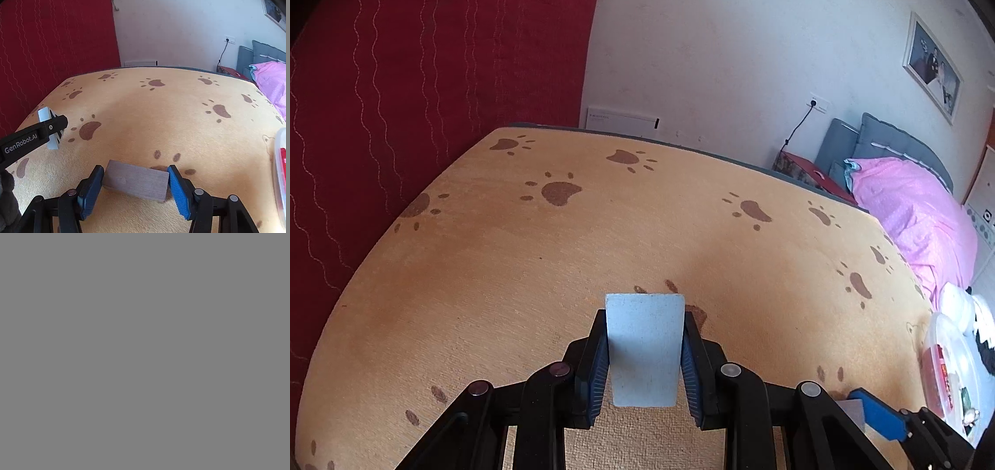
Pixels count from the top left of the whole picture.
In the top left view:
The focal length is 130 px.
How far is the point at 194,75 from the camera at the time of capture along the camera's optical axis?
1.148 ft

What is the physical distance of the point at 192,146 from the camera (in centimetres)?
15.6

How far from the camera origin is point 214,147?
152mm

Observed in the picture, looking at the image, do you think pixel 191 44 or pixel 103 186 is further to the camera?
pixel 191 44

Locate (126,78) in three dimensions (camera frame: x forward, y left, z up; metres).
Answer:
(0.345, 0.044, 0.110)

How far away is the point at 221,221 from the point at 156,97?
22.9cm

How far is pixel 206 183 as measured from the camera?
0.12 metres

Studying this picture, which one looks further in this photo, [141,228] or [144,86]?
[144,86]

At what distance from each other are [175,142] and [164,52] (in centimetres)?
146.4

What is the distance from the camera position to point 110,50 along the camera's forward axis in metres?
1.09

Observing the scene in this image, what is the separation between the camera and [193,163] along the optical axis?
13.7 cm

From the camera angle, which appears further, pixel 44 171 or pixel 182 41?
pixel 182 41

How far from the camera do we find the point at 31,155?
0.15 meters

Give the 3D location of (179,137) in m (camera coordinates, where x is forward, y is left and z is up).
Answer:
(0.170, -0.051, -0.029)

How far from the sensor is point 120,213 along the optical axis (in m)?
0.10

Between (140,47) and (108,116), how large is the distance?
1416 mm

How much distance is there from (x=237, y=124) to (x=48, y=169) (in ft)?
1.06

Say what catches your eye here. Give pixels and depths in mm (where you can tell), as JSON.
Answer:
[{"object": "red curtain", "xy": [33, 51]}, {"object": "brown rectangular block", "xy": [135, 181], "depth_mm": 97}, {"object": "pale block", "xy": [43, 114], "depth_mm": 132}]
